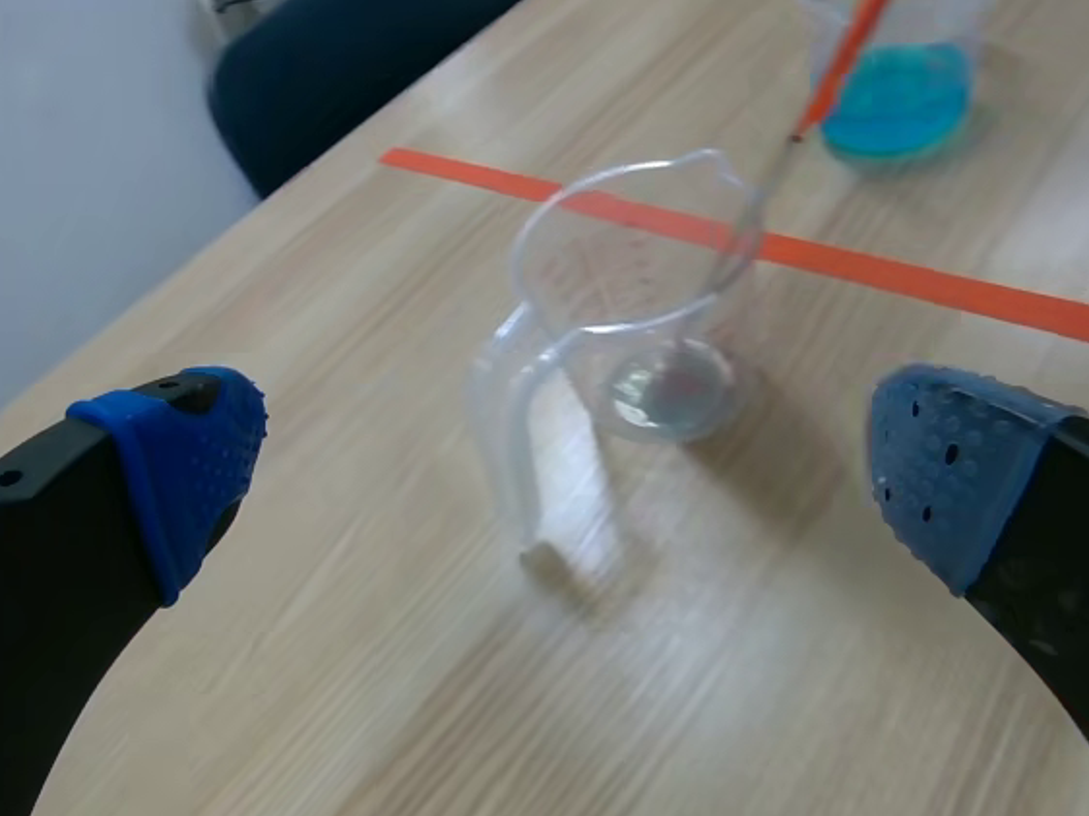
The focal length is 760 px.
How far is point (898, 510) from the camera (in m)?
0.100
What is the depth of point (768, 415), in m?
0.314
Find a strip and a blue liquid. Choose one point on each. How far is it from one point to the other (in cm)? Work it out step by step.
Strip: pixel (1014, 305), depth: about 31.1 cm
Blue liquid: pixel (907, 92), depth: about 36.7 cm
Difference across the image: about 11.0 cm
Depth difference = 36.7 - 31.1 = 5.6 cm
Distance = sqrt(difference across the image^2 + depth difference^2) = sqrt(11.0^2 + 5.6^2) = 12.3 cm
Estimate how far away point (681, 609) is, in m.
0.271
